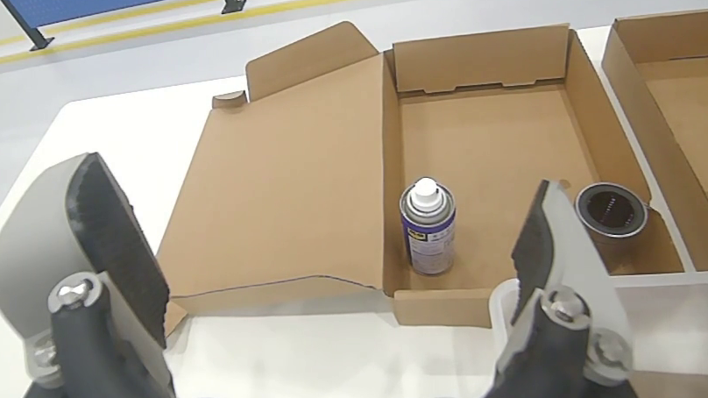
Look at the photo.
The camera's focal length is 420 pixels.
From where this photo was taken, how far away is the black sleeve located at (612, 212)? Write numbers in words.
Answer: thirteen inches
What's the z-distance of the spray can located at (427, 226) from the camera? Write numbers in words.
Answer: thirteen inches
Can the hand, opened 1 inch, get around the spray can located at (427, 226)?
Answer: no
